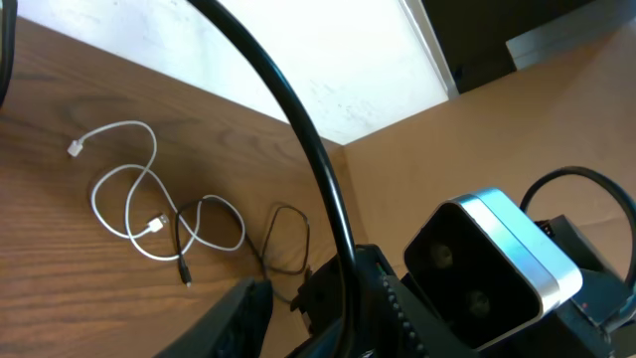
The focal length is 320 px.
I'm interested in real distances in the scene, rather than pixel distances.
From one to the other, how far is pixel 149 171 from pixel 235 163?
17.6cm

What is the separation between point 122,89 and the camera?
44.0 centimetres

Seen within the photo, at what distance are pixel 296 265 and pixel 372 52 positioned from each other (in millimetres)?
437

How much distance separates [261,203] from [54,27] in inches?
15.35

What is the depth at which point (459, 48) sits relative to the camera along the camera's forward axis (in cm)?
75.4

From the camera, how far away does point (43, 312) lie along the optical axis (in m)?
0.296

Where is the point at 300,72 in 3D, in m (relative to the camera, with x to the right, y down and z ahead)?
(-0.037, -0.201, 0.605)

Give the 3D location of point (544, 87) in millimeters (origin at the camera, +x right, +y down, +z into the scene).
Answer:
(550, -227, 785)

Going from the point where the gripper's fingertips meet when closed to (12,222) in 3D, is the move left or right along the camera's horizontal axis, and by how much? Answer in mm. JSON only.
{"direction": "left", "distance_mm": 285}

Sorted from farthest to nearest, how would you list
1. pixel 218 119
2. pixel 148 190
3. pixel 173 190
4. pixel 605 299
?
pixel 218 119 → pixel 173 190 → pixel 148 190 → pixel 605 299

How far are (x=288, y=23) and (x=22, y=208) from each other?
1.276ft

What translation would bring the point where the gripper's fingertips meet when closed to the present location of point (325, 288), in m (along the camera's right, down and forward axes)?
(0.004, 0.020, 0.064)

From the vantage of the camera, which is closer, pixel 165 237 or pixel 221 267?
pixel 165 237

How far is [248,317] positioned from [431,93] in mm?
858

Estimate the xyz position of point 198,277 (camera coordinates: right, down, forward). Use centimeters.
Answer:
(-17.0, 13.7, 44.8)

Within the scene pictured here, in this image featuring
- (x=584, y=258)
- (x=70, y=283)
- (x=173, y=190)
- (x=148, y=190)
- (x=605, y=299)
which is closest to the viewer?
(x=605, y=299)

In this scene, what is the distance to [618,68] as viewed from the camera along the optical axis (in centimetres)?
71.7

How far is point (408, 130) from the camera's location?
947mm

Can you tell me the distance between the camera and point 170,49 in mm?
465

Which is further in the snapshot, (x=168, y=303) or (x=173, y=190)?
(x=173, y=190)

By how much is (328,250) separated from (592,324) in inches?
27.94

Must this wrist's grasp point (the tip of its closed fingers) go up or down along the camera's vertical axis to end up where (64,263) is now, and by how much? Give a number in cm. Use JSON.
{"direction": "down", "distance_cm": 5.0}

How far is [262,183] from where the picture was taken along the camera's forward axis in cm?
64.5

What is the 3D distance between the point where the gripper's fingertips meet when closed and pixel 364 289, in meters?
0.015

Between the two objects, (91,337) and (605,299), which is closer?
(605,299)

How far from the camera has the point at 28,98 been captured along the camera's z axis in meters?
0.339

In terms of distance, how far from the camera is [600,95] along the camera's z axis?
0.730 m
